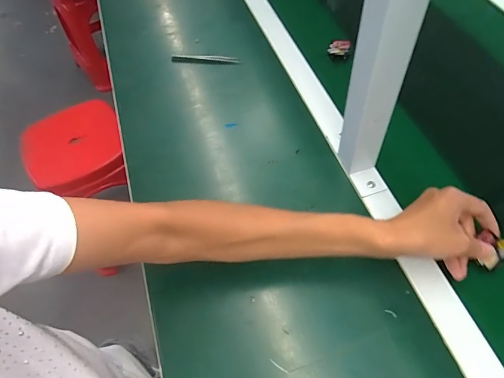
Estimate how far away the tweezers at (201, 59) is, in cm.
65.8
